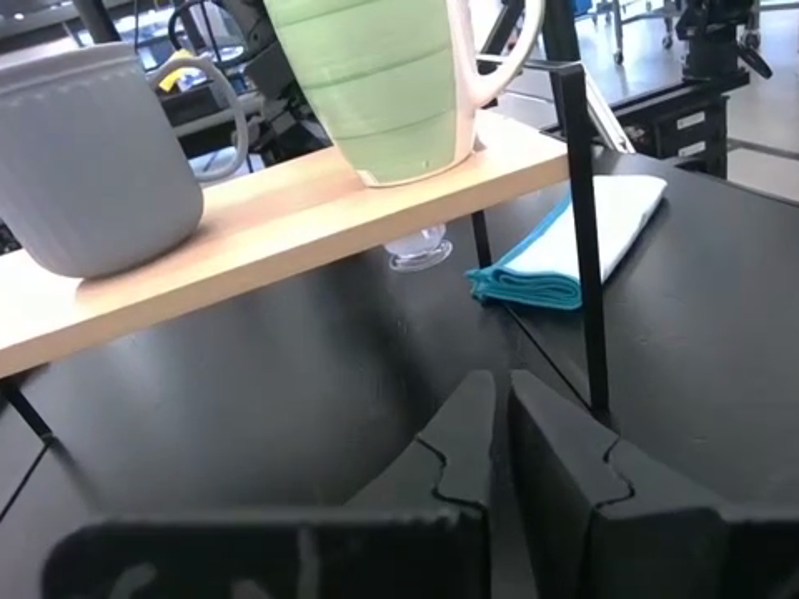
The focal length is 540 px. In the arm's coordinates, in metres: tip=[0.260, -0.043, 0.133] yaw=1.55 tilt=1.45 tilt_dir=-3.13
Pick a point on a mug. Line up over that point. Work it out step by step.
Mug: pixel (54, 125)
Where the gripper would land: below the image
Gap right in the image ≈ -0.158 m
Gap up in the image ≈ 0.135 m
Image right, in the arm's axes = (cos(yaw), sin(yaw)) = (cos(1.55), sin(1.55)) = (0.021, 1.000)
Image up, in the arm's axes = (-sin(yaw), cos(yaw)) = (-1.000, 0.021)
Move = gap right · image right + gap up · image up = -0.158 · (0.021, 1.000) + 0.135 · (-1.000, 0.021) = (-0.138, -0.155) m
New position = tip + move = (0.260, -0.043) + (-0.138, -0.155) = (0.122, -0.198) m
Distance to move = √((-0.138)² + (-0.155)²) = 0.208 m
Lined up already (within 0.02 m)? 0.208 ≥ 0.02, so no
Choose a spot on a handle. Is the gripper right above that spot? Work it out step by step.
Handle: pixel (486, 85)
Where the gripper would land: below the image
Gap right in the image ≈ 0.016 m
Gap up in the image ≈ 0.183 m
Image right, in the arm's axes = (cos(yaw), sin(yaw)) = (cos(1.55), sin(1.55)) = (0.021, 1.000)
Image up, in the arm's axes = (-sin(yaw), cos(yaw)) = (-1.000, 0.021)
Move = gap right · image right + gap up · image up = 0.016 · (0.021, 1.000) + 0.183 · (-1.000, 0.021) = (-0.183, 0.020) m
New position = tip + move = (0.260, -0.043) + (-0.183, 0.020) = (0.077, -0.023) m
Distance to move = √((-0.183)² + 0.020²) = 0.184 m
Lined up (within 0.02 m)? 0.184 ≥ 0.02, so no
